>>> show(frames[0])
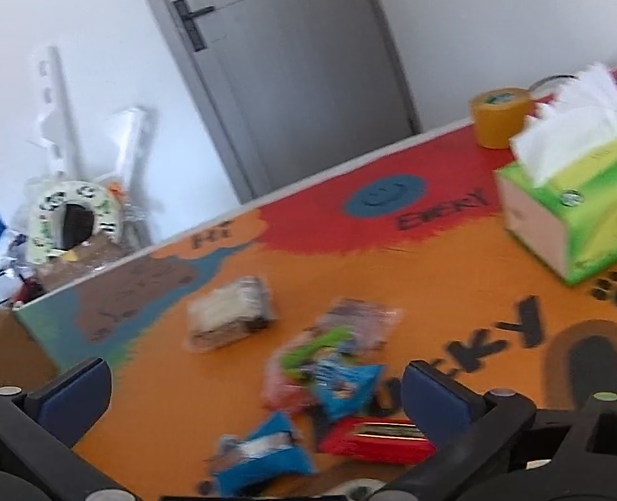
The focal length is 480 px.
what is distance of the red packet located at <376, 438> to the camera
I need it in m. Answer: About 0.250 metres
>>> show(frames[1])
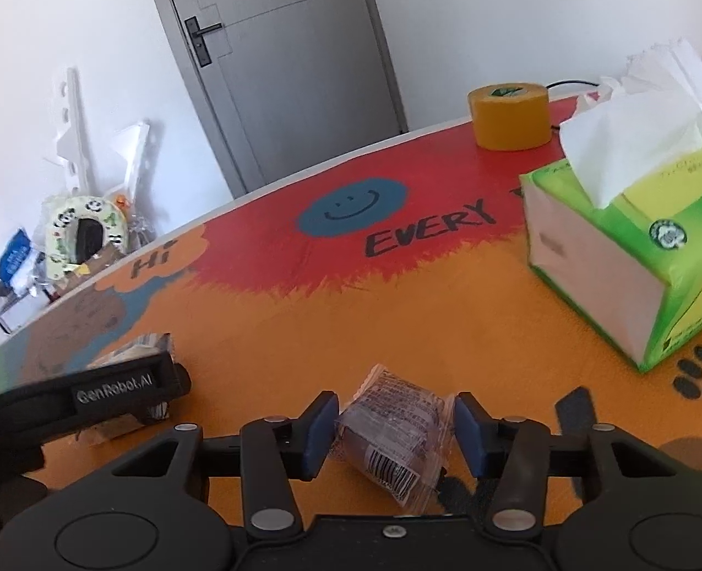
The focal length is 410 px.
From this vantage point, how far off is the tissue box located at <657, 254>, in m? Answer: About 0.117 metres
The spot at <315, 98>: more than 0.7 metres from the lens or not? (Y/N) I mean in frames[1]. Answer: Y
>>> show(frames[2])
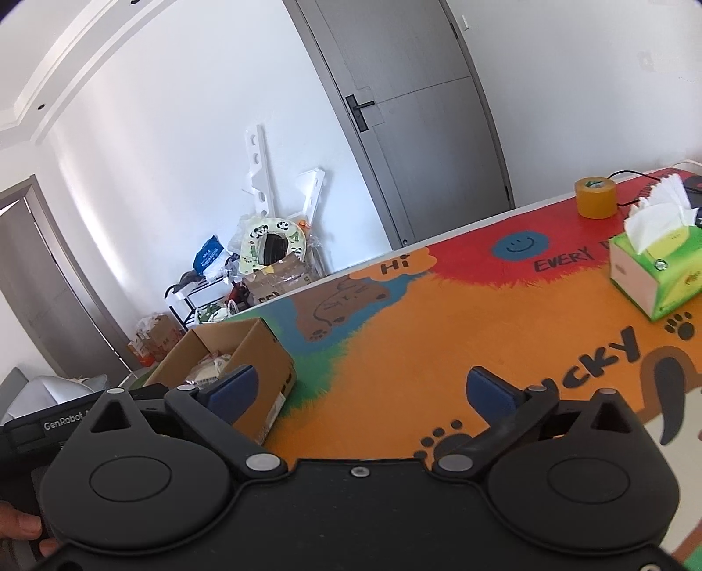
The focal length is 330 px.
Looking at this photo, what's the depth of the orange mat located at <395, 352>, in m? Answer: About 0.397 metres
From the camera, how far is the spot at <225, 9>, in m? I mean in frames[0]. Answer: About 1.750 metres
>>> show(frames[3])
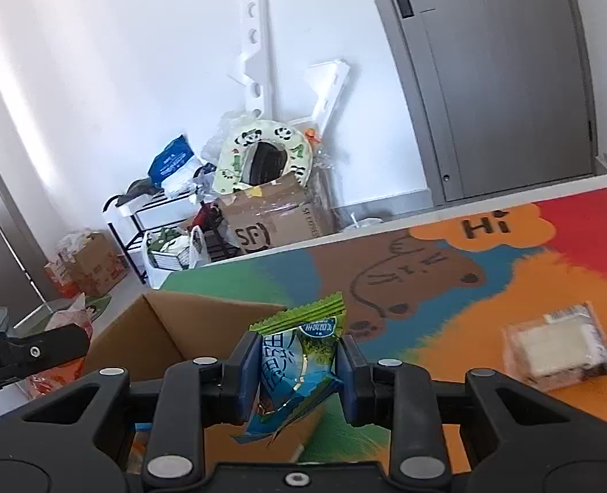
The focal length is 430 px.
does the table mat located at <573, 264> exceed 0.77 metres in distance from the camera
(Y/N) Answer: N
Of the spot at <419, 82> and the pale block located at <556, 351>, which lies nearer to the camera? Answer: The pale block located at <556, 351>
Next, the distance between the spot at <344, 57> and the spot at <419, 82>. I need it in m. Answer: About 0.335 metres
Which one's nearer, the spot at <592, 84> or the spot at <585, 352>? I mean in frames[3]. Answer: The spot at <585, 352>
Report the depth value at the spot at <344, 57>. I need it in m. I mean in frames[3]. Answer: About 1.709 metres
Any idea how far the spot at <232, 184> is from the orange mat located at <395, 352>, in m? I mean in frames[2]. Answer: About 1.887 metres
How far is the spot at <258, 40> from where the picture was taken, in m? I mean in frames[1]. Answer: About 1.492 metres
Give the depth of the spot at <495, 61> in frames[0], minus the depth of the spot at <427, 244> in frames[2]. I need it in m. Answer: 0.586 metres
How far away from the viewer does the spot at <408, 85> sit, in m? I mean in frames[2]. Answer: About 1.615 metres
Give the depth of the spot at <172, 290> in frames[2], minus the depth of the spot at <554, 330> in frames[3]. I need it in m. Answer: 1.875 metres
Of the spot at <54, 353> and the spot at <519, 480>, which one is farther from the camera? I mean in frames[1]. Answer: The spot at <54, 353>
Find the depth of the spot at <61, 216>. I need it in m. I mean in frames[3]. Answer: About 2.491 metres
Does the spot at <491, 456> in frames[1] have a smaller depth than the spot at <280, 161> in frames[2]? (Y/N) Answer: Y
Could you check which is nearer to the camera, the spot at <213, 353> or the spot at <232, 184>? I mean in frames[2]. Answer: The spot at <213, 353>
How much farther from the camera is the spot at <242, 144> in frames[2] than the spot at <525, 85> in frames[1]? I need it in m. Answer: 1.423 metres
